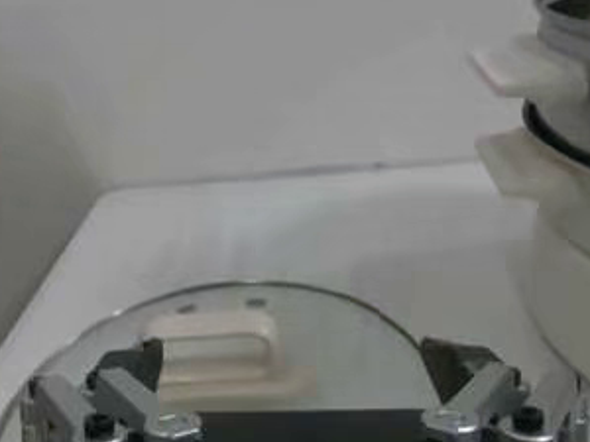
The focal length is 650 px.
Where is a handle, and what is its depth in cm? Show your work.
Location: (526, 71)
Opposite edges: (478, 70), (585, 70)
Apparent size = 585 - 478 = 107 px
Actual size ≈ 5.5 cm
Depth = focal length · actual size / apparent size = 650 · 5.5 / 107 = 33.4 cm
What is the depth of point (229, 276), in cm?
56.0
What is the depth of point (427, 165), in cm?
71.9
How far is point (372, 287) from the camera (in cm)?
52.0
